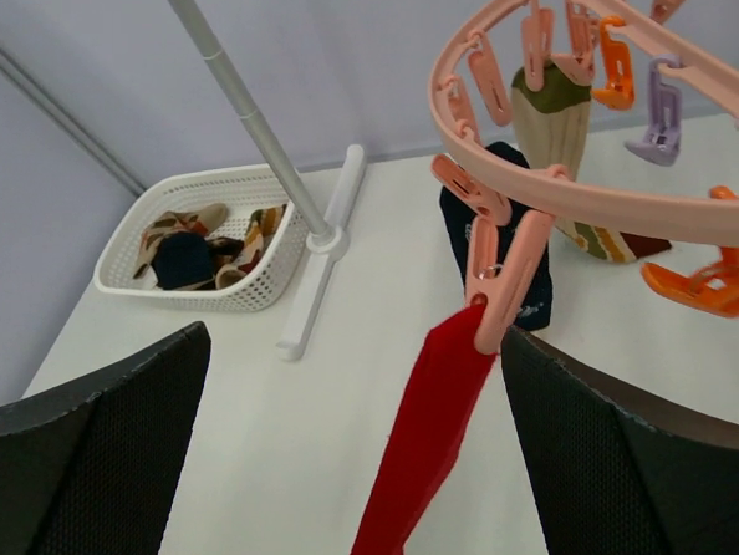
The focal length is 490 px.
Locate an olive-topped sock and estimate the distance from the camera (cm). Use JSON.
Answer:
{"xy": [550, 116], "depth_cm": 38.6}

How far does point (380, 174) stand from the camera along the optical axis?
30.14 inches

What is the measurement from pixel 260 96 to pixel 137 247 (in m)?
0.333

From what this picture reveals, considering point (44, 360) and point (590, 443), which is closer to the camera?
point (590, 443)

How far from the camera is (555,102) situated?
37.9cm

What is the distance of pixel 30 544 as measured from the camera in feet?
0.234

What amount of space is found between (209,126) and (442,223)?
462 mm

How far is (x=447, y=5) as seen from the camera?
58.5 cm

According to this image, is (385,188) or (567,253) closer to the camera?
(567,253)

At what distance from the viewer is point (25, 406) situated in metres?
0.083

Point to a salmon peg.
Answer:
(504, 273)

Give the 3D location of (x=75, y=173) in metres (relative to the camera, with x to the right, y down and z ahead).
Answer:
(-0.567, -0.200, 0.920)

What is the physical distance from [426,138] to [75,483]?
0.747 meters

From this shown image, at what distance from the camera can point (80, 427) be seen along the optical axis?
0.080m

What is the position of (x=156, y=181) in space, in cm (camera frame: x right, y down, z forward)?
(-45.0, -20.3, 101.6)

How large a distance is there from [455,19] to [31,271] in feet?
2.665

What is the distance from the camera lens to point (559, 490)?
4.10 inches

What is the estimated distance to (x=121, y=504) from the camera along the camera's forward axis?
0.094 m

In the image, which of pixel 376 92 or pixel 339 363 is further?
pixel 376 92
